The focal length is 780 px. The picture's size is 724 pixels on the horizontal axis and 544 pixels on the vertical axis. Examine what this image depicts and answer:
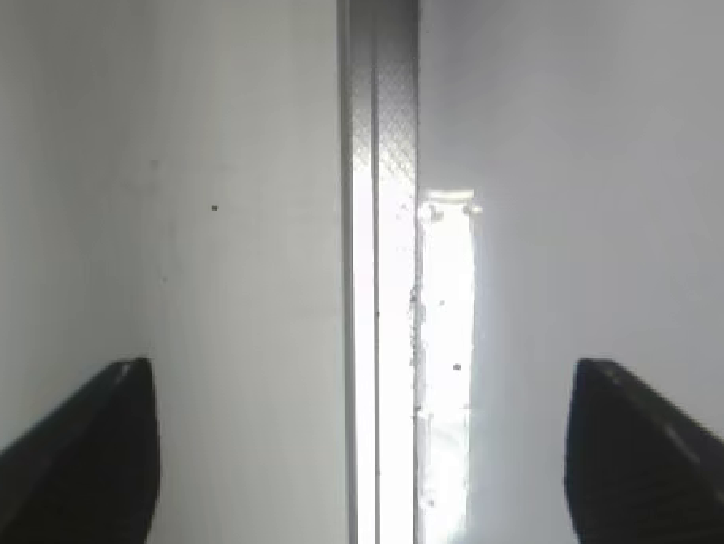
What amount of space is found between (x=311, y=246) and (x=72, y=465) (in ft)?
0.389

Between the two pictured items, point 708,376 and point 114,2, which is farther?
point 708,376

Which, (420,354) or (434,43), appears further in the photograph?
(420,354)

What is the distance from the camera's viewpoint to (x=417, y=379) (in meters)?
0.215

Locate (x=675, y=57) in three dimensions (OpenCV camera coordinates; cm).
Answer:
(7.4, -5.1, 18.5)

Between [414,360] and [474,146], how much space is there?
0.060 m

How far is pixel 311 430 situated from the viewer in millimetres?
224

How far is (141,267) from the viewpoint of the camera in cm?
20.4

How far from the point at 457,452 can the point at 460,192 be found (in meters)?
0.076

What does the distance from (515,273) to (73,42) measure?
124 mm

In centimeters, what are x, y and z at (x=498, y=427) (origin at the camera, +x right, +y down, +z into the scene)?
(3.8, 4.3, 22.2)

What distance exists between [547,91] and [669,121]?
31 millimetres

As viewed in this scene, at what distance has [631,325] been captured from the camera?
0.695ft

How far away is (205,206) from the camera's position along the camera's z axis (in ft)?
0.650

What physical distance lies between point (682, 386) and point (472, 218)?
0.250 ft

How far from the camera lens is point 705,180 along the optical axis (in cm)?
19.7

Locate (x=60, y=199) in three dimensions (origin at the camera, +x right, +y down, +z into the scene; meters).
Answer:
(-0.077, -0.019, 0.196)

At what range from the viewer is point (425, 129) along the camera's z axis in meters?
0.189

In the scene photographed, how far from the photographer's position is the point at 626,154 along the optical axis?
194 millimetres

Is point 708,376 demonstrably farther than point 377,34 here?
Yes

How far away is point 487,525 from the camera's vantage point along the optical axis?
0.234 m
